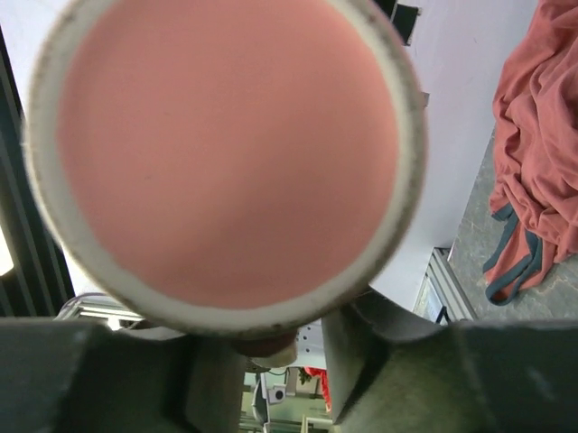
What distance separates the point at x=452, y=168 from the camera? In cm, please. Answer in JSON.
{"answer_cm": 73.0}
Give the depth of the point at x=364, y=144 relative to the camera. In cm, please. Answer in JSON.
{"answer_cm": 6.1}
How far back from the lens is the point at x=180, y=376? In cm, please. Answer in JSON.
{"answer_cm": 5.1}
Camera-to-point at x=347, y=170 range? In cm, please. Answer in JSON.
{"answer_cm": 6.1}
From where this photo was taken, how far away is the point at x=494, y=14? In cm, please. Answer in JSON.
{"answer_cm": 59.4}
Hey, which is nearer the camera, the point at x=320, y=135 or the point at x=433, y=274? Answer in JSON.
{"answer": "point at x=320, y=135"}
